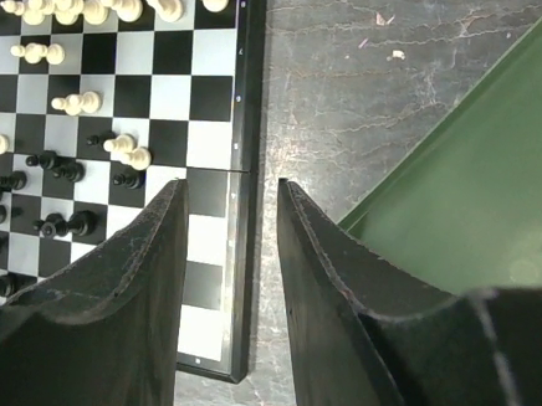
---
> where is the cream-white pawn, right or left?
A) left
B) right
A
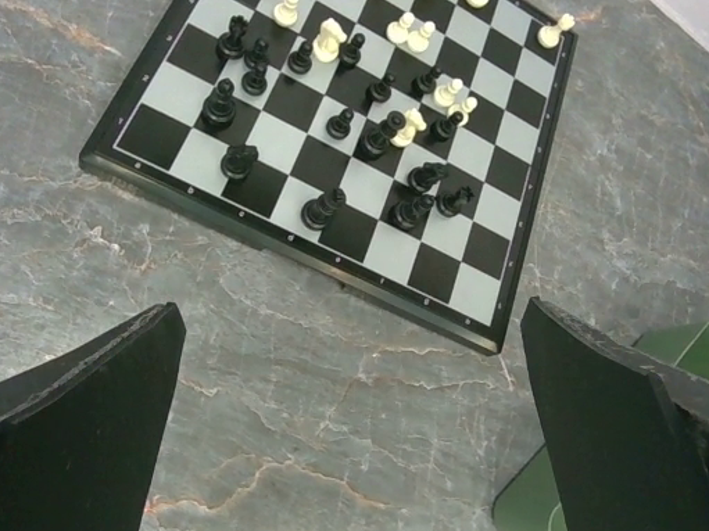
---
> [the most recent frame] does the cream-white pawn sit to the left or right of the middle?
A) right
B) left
A
